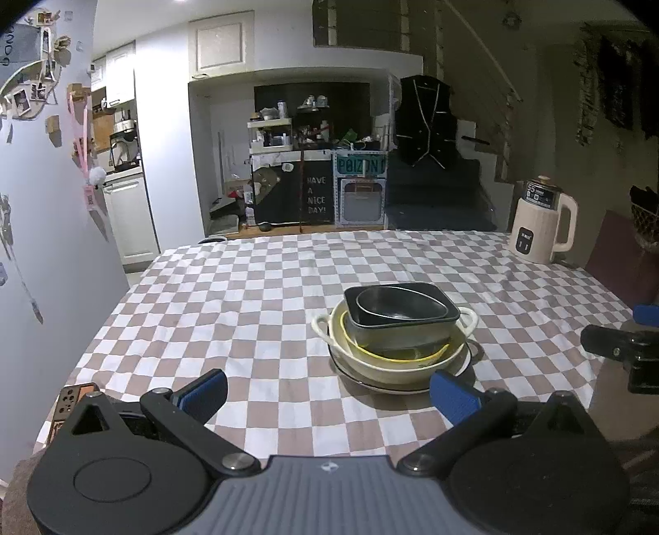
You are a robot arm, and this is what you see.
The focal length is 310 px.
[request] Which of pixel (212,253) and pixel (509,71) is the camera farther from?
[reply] Pixel (509,71)
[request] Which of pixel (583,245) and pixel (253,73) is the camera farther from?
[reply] Pixel (583,245)
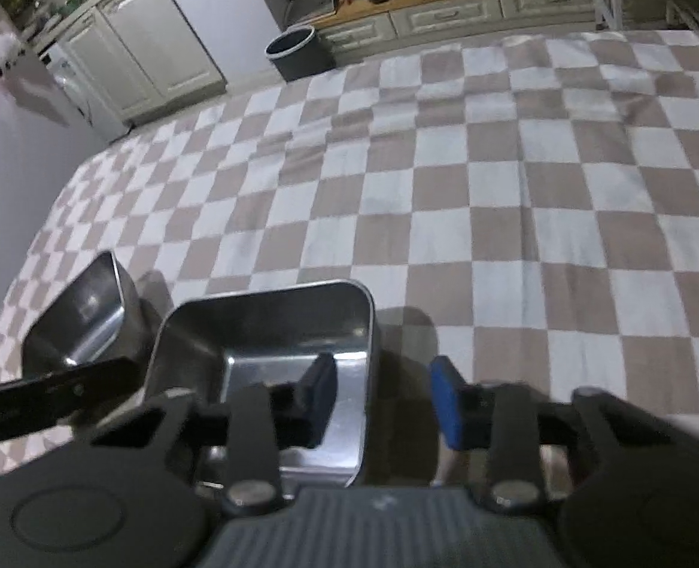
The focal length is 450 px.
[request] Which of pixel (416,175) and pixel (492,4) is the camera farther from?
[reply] Pixel (492,4)
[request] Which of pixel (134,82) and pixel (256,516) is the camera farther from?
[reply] Pixel (134,82)
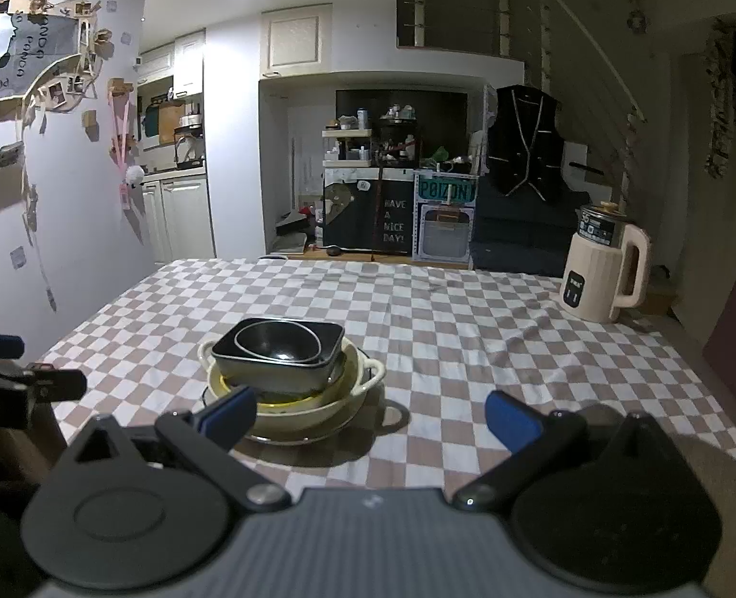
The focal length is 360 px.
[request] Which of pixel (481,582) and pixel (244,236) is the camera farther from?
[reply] Pixel (244,236)
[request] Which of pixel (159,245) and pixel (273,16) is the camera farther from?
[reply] Pixel (159,245)
